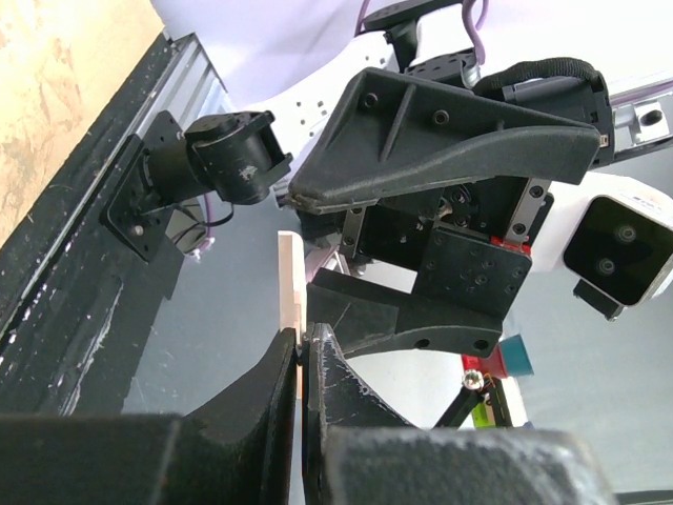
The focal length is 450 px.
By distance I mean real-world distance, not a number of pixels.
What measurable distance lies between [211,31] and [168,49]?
0.314ft

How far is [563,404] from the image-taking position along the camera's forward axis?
2.63 meters

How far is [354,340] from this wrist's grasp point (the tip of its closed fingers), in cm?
5.5

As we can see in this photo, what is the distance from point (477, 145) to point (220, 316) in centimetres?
46.2

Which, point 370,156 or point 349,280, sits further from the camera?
point 349,280

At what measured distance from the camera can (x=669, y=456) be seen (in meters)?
2.34

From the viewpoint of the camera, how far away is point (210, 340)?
52.9cm

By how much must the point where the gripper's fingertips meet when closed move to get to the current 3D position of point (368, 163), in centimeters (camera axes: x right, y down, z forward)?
(2.0, -5.6, 0.8)

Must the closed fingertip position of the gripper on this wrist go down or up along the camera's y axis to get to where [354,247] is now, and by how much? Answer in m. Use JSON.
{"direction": "up", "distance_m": 0.028}

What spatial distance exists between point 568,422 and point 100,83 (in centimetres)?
286.3

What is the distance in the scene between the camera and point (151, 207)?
1.537 feet

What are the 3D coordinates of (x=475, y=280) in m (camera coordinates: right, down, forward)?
(0.070, 0.014, 0.228)

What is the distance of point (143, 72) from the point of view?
0.54 m

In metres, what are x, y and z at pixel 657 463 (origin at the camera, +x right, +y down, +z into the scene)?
(1.679, 1.101, 2.339)

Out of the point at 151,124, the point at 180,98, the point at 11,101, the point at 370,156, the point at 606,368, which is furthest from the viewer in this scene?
the point at 606,368

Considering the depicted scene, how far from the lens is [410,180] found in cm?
15.3

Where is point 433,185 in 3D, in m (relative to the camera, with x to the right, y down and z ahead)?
(0.034, -0.023, 0.160)

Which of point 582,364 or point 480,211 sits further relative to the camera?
point 582,364

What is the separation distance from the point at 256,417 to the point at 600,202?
0.662 ft

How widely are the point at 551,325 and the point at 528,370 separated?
1.604 feet

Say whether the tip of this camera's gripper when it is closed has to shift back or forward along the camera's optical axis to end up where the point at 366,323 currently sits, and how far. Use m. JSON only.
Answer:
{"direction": "forward", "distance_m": 0.060}

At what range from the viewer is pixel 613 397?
2569 millimetres

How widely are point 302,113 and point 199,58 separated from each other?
31.6 centimetres

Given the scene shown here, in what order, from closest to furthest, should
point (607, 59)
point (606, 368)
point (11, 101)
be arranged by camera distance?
point (11, 101), point (607, 59), point (606, 368)

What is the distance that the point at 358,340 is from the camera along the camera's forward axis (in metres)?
0.20

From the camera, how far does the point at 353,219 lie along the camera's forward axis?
0.24 meters

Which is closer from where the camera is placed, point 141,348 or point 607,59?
point 141,348
